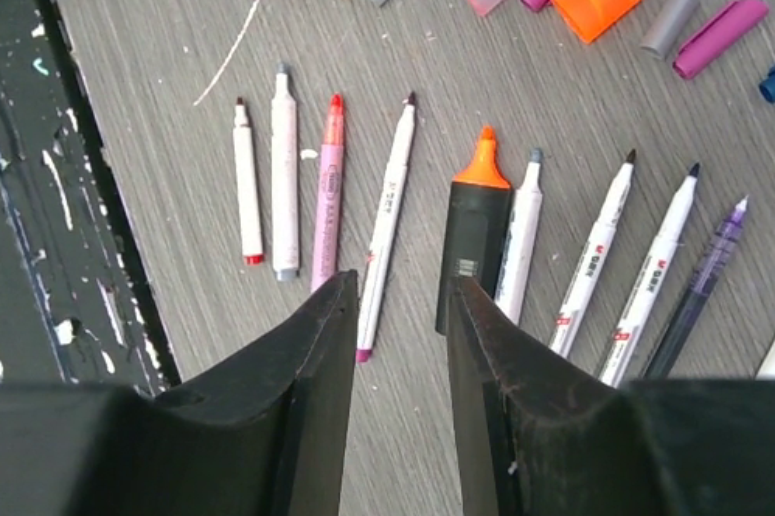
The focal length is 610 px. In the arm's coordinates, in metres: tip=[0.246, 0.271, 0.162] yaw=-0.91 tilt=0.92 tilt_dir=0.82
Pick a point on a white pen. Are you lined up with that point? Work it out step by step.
White pen: at (654, 269)
Going straight down, the gripper lands at: (466, 259)
Error right in the image: about 0.083 m
Error up in the image: about -0.005 m
Image right, in the arm's axes = (cos(yaw), sin(yaw)) = (cos(-0.91), sin(-0.91)) = (0.614, -0.790)
Image up, in the arm's axes = (-sin(yaw), cos(yaw)) = (0.790, 0.614)
Move = error right * image right + error up * image up = 0.083 * (0.614, -0.790) + (-0.005) * (0.790, 0.614) = (0.047, -0.069) m
New position = tip + move = (0.246, 0.271) + (0.047, -0.069) = (0.293, 0.202) m
Distance to move = sqrt(0.047^2 + (-0.069)^2) = 0.083 m
Lined up (within 0.02 m)? 0.083 >= 0.02, so no
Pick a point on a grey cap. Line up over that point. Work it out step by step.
Grey cap: at (682, 5)
Going straight down, the gripper lands at: (466, 259)
Error right in the image: about 0.096 m
Error up in the image: about 0.110 m
Image right, in the arm's axes = (cos(yaw), sin(yaw)) = (cos(-0.91), sin(-0.91)) = (0.614, -0.790)
Image up, in the arm's axes = (-sin(yaw), cos(yaw)) = (0.790, 0.614)
Move = error right * image right + error up * image up = 0.096 * (0.614, -0.790) + 0.110 * (0.790, 0.614) = (0.146, -0.008) m
New position = tip + move = (0.246, 0.271) + (0.146, -0.008) = (0.392, 0.263) m
Distance to move = sqrt(0.146^2 + (-0.008)^2) = 0.146 m
Lined up before moving (within 0.02 m)? 0.146 >= 0.02, so no
